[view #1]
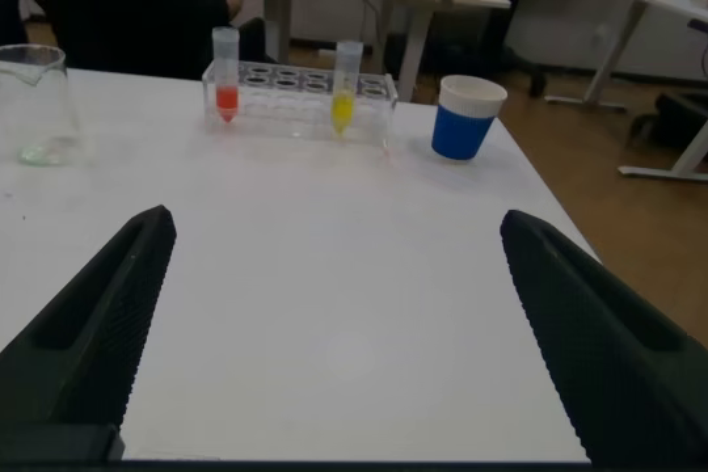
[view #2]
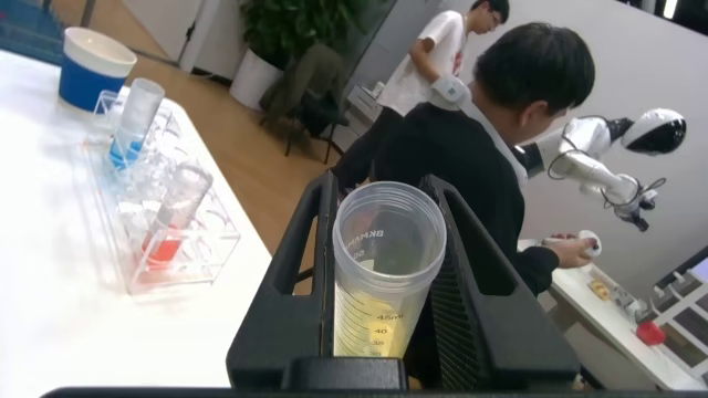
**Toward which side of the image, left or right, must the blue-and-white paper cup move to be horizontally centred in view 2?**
Right

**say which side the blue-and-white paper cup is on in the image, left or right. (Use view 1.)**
Right

